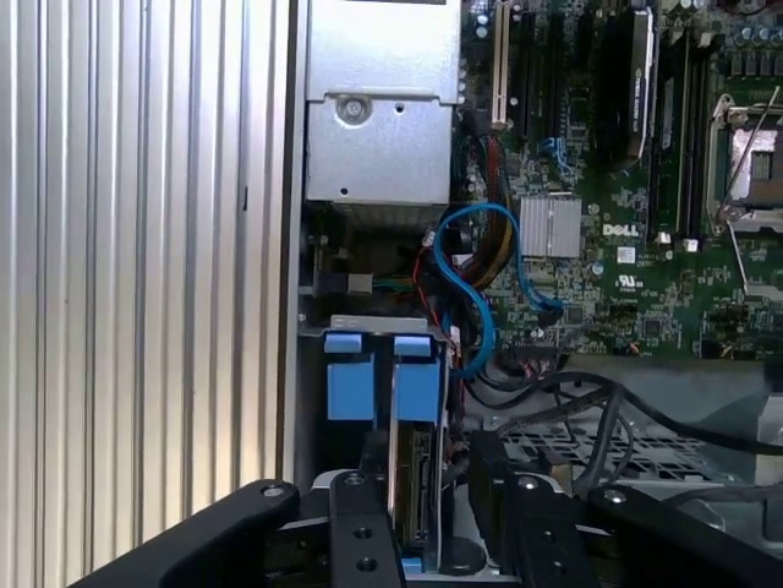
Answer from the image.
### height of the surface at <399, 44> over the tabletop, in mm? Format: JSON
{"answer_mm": 163}

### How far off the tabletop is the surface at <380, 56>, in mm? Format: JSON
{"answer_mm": 163}

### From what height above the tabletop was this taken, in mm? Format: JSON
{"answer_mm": 374}

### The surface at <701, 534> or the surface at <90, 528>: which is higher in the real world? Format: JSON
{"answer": "surface at <701, 534>"}

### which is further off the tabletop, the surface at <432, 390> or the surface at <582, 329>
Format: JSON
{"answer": "surface at <432, 390>"}

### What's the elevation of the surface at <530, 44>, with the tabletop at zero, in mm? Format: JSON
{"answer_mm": 20}

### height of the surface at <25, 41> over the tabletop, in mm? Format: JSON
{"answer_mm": 0}

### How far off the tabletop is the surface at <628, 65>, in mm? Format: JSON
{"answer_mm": 80}

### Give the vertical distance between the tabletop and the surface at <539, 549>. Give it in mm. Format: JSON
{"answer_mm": 289}

